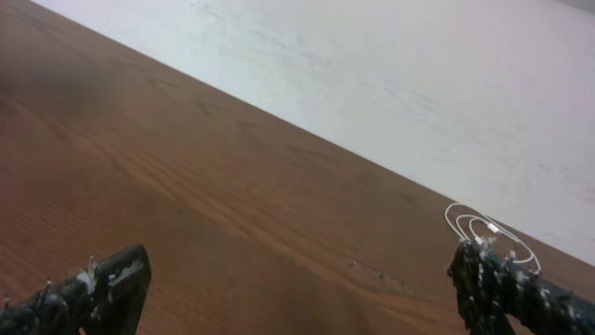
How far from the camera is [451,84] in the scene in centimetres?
52.3

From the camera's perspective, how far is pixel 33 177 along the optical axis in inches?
11.98

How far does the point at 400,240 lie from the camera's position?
42.6cm

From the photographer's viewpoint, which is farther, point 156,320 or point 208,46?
point 208,46

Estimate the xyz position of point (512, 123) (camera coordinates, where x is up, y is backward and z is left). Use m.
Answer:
(0.074, -0.518, -0.378)

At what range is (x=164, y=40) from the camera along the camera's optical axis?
0.660 meters

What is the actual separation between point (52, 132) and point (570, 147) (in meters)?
0.780

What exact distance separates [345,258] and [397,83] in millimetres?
347

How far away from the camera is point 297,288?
302 mm

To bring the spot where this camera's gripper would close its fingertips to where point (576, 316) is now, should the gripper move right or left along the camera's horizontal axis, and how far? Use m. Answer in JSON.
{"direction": "right", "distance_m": 0.052}

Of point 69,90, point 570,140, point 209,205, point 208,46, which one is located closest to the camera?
point 209,205

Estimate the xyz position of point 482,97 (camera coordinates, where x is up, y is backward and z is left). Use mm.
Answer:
(119, -517, -323)

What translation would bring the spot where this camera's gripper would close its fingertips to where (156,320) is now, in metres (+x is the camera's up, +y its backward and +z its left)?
(-0.085, -0.138, 0.107)

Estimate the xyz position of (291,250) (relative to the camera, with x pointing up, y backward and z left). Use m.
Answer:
(-0.095, -0.340, 0.004)

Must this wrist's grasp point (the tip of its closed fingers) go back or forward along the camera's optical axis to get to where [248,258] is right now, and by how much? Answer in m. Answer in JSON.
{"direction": "forward", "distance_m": 0.217}

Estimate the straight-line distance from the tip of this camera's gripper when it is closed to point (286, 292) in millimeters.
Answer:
217

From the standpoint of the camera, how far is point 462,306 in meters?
0.090

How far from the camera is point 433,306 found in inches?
13.40

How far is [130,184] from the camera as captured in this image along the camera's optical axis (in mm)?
341

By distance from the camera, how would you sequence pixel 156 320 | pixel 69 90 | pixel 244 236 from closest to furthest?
pixel 156 320
pixel 244 236
pixel 69 90

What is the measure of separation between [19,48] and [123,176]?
0.385 meters

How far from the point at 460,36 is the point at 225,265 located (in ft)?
1.643

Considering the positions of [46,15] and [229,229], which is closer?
[229,229]

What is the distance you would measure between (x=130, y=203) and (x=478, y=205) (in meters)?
0.604

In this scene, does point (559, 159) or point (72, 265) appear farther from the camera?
point (559, 159)

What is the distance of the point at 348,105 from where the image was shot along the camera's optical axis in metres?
0.593

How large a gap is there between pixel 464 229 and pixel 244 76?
0.512 metres
